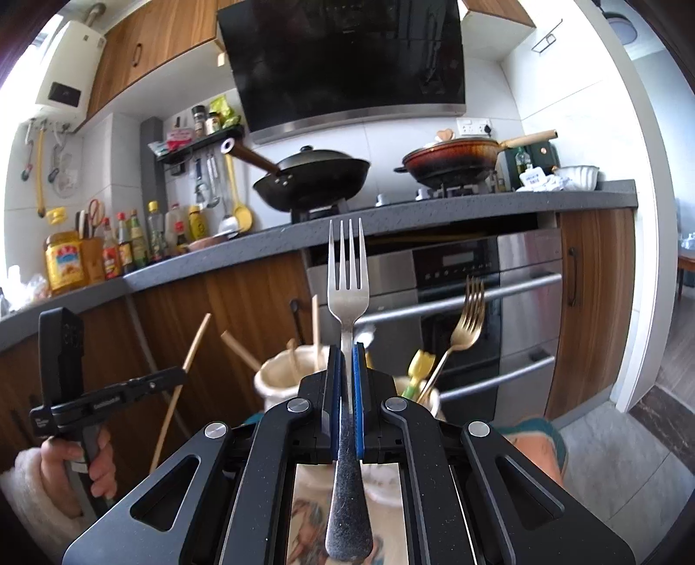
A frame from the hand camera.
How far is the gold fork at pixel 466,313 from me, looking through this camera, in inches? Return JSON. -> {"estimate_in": 8.3}
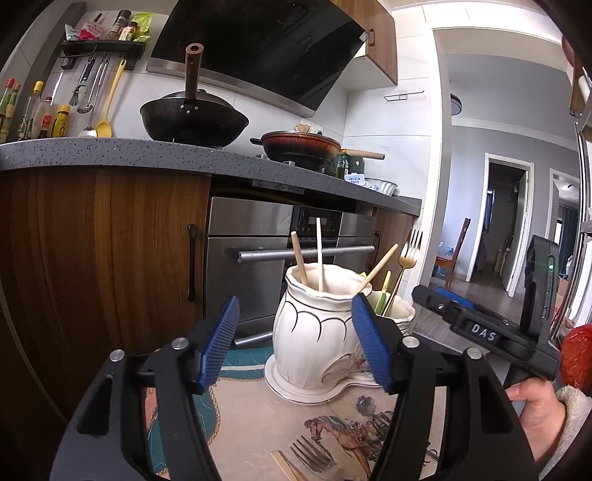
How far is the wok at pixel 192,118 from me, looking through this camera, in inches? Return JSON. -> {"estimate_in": 19.0}
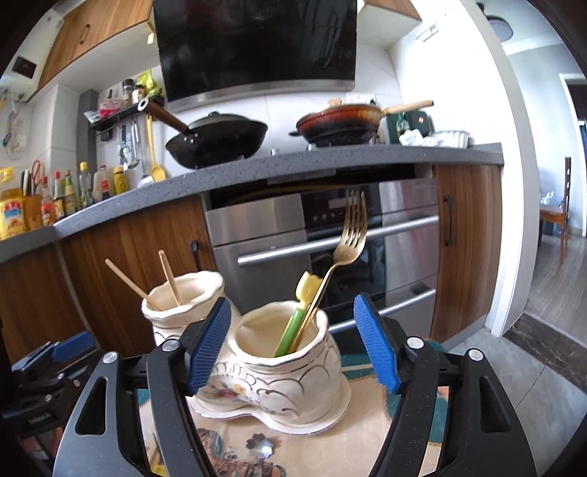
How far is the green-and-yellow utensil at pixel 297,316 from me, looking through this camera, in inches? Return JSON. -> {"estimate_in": 7.4}
